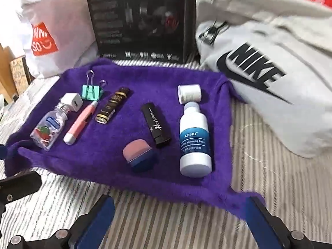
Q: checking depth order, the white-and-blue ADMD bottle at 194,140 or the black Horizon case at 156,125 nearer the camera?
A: the white-and-blue ADMD bottle
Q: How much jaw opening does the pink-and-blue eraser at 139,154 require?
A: roughly 4.2 cm
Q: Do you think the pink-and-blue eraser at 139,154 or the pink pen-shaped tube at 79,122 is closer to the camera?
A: the pink-and-blue eraser
